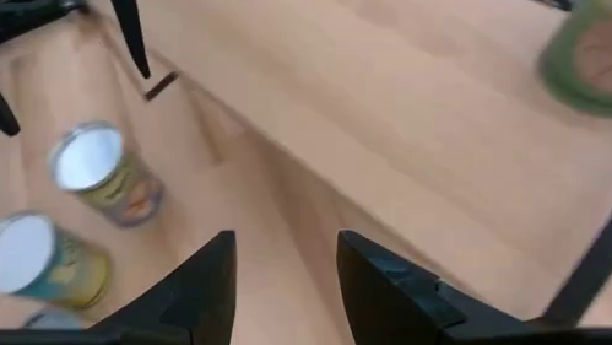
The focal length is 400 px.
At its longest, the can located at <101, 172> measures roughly 11.1cm.
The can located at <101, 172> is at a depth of 33.3cm.
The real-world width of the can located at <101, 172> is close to 5.9cm.
